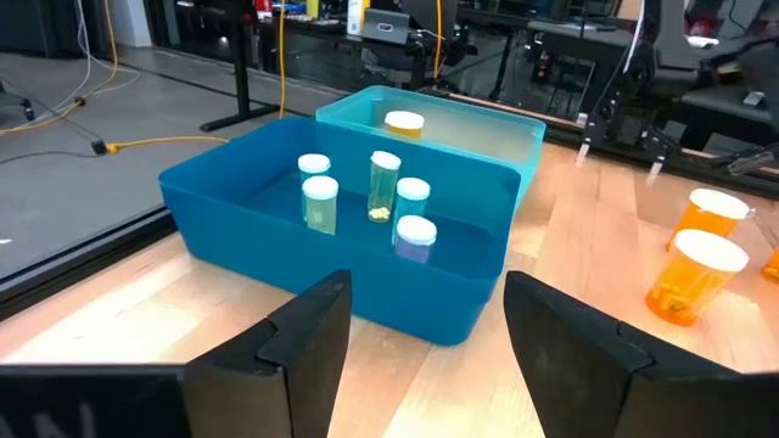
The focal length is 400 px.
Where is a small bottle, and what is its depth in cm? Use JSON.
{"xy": [385, 163], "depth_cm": 35.5}
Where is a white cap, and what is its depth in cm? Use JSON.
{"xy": [701, 245], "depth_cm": 29.3}
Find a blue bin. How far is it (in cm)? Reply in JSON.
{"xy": [231, 190], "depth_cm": 36.2}
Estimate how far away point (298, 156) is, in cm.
44.0
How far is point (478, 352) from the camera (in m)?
0.266
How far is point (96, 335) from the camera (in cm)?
24.9
